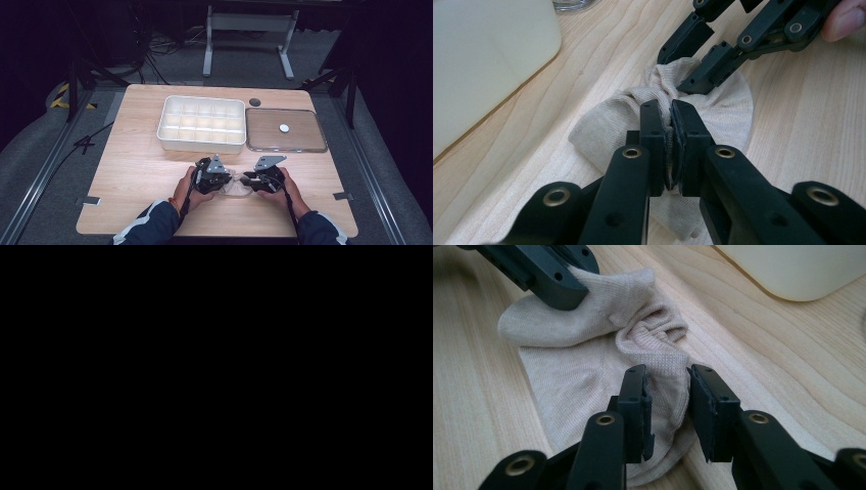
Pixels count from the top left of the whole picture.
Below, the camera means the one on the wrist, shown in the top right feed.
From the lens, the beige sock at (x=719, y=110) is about 138 mm away.
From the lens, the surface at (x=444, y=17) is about 94 mm away.
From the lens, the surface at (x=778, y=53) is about 186 mm away.
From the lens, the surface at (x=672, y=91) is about 136 mm away.
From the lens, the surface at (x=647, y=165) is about 67 mm away.
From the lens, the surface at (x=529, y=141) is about 138 mm away.
